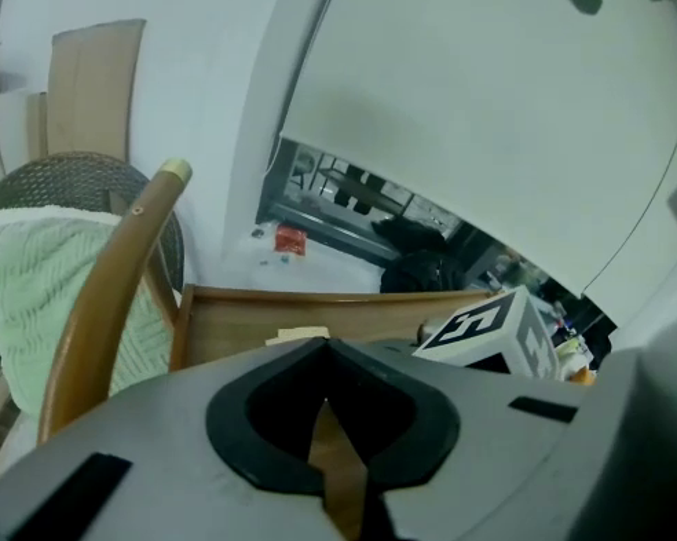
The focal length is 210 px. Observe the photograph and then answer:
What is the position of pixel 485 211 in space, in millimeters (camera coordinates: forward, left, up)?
(590, -482, 177)

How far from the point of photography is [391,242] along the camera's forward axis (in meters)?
1.00

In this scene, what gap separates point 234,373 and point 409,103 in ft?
2.03

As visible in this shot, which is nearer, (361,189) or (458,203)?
(458,203)

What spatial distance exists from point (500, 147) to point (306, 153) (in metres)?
1.14

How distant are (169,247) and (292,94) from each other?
0.50 metres

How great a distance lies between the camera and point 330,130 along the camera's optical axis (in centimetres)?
48.1

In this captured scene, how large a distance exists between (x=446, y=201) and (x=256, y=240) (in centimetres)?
64.2

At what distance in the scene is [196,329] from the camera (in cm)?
18.5

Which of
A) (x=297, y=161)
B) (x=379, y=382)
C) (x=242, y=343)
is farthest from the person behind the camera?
(x=297, y=161)

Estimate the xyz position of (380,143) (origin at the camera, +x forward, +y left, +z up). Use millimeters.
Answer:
(495, -120, 340)

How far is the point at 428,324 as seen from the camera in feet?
0.49

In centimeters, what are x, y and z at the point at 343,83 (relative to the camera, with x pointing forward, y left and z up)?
(39.7, -2.1, 46.7)

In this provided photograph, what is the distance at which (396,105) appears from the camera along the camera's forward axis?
42.3 cm

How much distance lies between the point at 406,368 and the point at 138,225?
15.3 centimetres

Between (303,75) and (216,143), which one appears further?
(303,75)

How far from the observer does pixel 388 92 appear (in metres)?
0.41

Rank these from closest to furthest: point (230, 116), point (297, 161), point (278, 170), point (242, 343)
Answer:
1. point (242, 343)
2. point (230, 116)
3. point (278, 170)
4. point (297, 161)

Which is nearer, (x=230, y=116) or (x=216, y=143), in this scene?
(x=230, y=116)

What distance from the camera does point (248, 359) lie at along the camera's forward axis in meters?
0.08

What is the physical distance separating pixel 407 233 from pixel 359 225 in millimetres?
244

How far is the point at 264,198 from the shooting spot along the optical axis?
2.233 feet

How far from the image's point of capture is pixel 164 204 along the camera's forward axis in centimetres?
10.9
